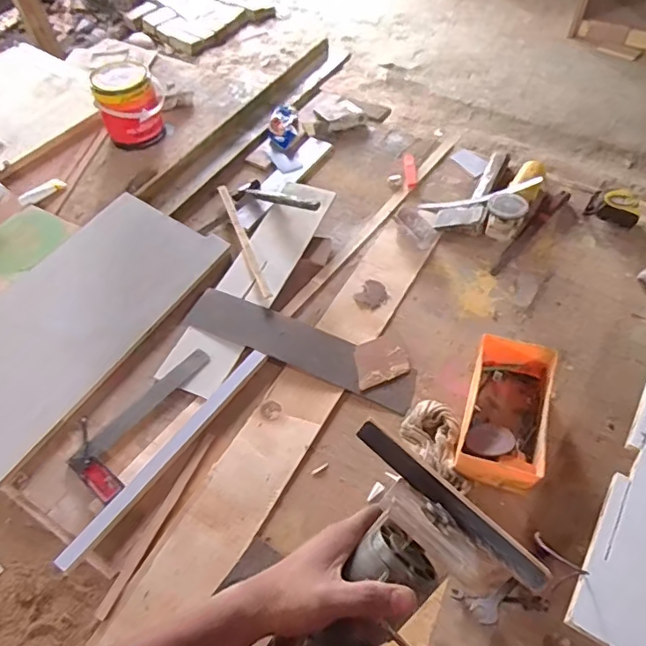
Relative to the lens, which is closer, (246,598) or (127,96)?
(246,598)

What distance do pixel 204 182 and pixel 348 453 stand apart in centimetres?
77.6

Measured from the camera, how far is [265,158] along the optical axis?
1354 millimetres

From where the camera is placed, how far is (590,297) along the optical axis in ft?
3.445

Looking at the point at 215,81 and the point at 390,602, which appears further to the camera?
the point at 215,81

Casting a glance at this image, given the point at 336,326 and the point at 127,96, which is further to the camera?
the point at 127,96

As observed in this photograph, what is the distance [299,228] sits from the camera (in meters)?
1.141

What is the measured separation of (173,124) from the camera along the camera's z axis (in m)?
1.486

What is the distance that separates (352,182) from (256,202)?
0.778ft

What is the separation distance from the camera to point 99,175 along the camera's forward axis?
1359 mm

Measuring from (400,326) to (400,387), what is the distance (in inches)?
5.28

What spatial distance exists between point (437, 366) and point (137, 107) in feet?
3.353

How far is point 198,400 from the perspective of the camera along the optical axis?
0.926m

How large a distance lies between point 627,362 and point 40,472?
1.047 metres

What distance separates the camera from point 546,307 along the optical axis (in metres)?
1.041

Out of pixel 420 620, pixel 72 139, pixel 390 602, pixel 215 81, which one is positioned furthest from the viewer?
pixel 215 81

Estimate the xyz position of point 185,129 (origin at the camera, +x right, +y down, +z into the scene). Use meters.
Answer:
(-0.379, -0.529, 1.467)

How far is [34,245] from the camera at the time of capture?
1175 mm

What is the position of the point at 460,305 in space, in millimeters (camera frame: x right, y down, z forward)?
(272, -33, 1047)

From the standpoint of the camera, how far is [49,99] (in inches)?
57.48

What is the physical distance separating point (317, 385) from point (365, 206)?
0.498 m

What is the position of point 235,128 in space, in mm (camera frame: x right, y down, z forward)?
(-227, -499, 1380)

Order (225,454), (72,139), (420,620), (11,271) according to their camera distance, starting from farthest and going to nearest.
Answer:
(72,139) → (11,271) → (225,454) → (420,620)
